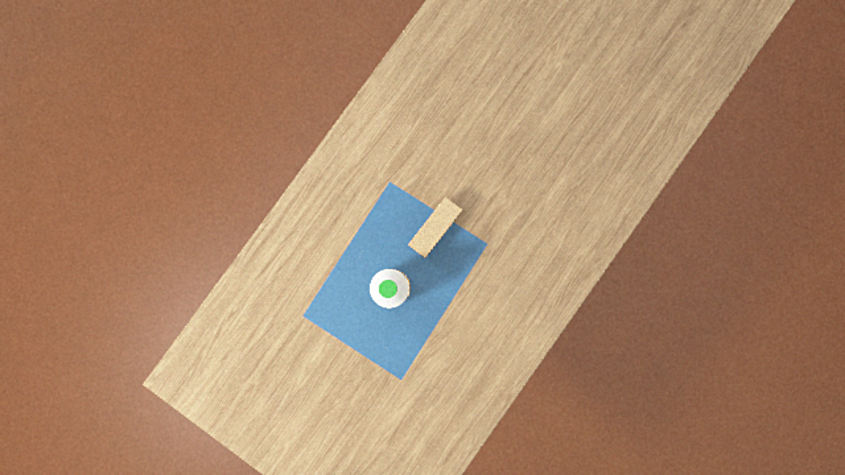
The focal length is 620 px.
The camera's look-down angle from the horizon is 86 deg.
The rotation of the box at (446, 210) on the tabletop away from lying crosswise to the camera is 52 deg.
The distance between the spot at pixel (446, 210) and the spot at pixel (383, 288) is 7.9 inches.
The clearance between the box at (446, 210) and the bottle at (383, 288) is 1.8 inches.
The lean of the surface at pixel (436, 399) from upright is 90 deg.
